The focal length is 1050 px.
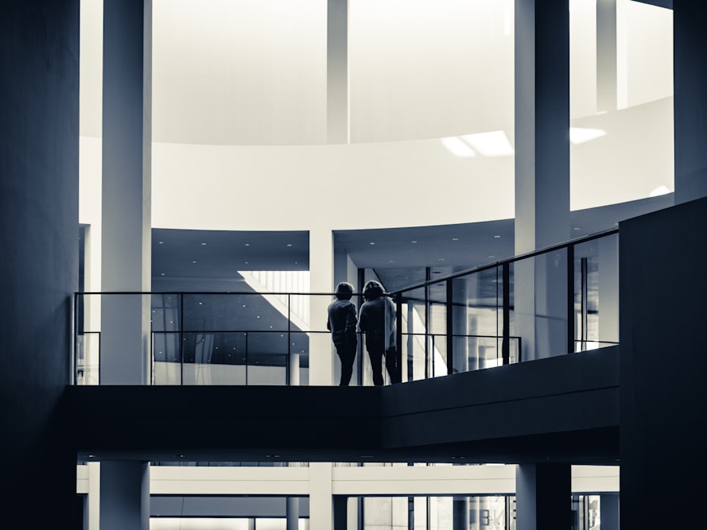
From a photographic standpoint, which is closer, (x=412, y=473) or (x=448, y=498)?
(x=412, y=473)

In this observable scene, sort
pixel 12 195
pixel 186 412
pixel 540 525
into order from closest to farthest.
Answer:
1. pixel 12 195
2. pixel 186 412
3. pixel 540 525

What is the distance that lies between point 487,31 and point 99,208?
12944 mm

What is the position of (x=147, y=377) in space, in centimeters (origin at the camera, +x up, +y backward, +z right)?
(-187, -1743, -342)

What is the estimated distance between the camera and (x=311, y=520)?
26.4 metres

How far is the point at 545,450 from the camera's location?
15.8 meters

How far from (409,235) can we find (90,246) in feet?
26.6

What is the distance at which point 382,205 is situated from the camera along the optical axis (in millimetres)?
26117

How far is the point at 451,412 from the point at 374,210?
524 inches

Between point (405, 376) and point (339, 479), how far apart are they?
5228 millimetres

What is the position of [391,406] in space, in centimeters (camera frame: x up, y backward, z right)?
(-200, -1477, 54)

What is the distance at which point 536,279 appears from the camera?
1761 cm

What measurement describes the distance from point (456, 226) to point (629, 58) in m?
8.31

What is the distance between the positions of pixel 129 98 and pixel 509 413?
1002 cm

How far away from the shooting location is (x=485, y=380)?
41.3ft

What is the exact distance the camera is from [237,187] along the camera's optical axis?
86.3 ft

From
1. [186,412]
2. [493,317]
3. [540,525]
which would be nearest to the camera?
[186,412]

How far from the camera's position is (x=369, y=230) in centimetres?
2639

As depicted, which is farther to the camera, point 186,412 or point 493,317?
point 493,317

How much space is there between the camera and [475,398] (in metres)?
12.8

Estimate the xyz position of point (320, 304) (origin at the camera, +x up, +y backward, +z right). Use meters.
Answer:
(-0.94, -24.89, -0.79)

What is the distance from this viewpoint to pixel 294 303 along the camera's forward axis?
99.6ft

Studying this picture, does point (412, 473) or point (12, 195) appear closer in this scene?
point (12, 195)
